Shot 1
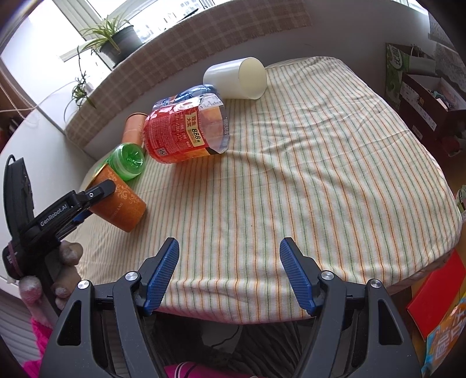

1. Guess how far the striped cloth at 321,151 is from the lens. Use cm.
~16.9 cm
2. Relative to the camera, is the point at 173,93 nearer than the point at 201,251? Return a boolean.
False
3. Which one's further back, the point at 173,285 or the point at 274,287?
The point at 173,285
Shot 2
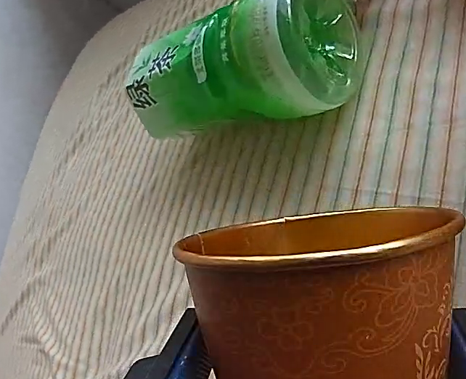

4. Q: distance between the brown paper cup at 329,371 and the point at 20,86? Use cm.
~59.4 cm
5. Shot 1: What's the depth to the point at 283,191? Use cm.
~16.9 cm
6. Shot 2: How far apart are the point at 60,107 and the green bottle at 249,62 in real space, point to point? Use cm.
~38.7 cm
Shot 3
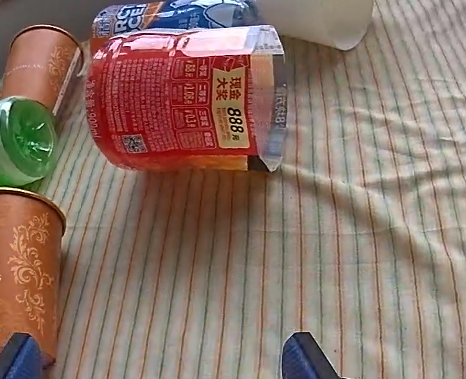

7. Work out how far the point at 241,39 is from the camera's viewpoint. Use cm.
~19.7 cm
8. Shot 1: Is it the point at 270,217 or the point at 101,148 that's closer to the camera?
The point at 270,217
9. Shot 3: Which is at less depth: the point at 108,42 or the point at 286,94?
The point at 108,42
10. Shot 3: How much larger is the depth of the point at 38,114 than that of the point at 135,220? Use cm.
~4.5 cm
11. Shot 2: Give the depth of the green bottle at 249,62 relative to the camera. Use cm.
~17.4 cm
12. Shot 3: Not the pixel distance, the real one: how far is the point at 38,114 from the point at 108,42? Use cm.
~10.6 cm
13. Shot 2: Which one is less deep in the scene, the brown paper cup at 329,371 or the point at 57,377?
The brown paper cup at 329,371
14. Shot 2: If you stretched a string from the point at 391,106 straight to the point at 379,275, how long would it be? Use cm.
~12.9 cm
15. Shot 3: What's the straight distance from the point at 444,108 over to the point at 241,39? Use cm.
~13.1 cm
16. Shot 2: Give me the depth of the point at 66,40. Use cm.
~59.7 cm
